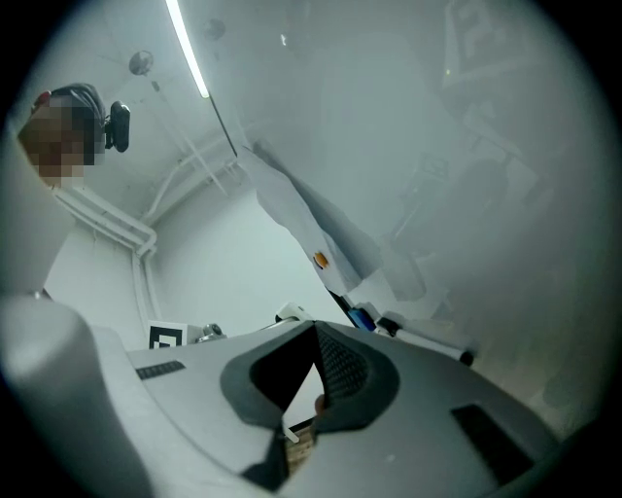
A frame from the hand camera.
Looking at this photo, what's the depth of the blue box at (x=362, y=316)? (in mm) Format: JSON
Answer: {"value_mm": 204}
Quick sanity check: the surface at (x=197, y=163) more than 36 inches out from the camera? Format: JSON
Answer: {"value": true}
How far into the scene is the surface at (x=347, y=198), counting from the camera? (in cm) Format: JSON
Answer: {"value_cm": 8.4}
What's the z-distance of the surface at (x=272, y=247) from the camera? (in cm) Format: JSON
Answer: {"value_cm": 162.1}
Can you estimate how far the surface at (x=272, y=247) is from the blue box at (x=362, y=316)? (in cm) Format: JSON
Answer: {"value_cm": 151.4}
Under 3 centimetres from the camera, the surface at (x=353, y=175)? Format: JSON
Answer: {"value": false}
